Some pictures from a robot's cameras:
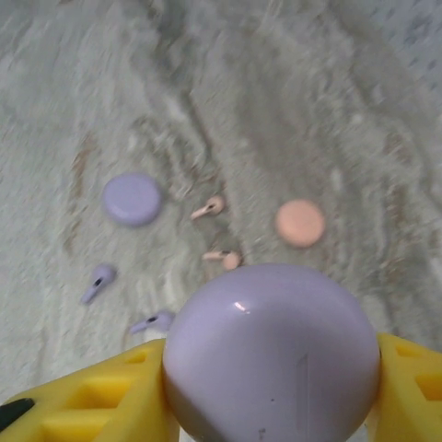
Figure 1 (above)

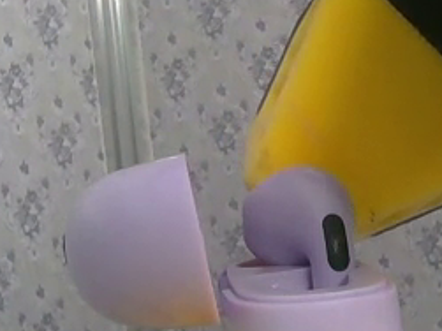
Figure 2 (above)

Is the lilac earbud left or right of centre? Right.
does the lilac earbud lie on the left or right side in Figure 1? Left.
